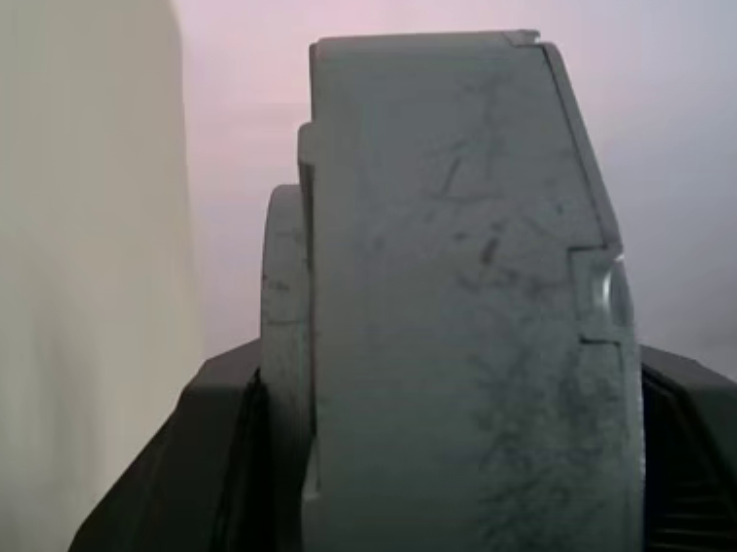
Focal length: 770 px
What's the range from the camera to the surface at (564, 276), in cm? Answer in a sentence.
The surface at (564, 276) lies at roughly 7.6 cm from the camera.
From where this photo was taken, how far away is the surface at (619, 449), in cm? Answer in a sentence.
The camera is separated from the surface at (619, 449) by 7.1 cm.
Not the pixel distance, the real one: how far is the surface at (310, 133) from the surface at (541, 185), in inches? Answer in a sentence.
As the crow flies, the surface at (310, 133) to the surface at (541, 185) is 1.0 in.
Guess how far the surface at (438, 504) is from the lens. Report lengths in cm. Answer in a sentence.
The surface at (438, 504) lies at roughly 6.9 cm from the camera.
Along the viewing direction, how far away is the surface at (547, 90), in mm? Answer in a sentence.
The range from the camera to the surface at (547, 90) is 94 mm.
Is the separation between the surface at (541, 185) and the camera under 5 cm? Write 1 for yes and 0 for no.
0
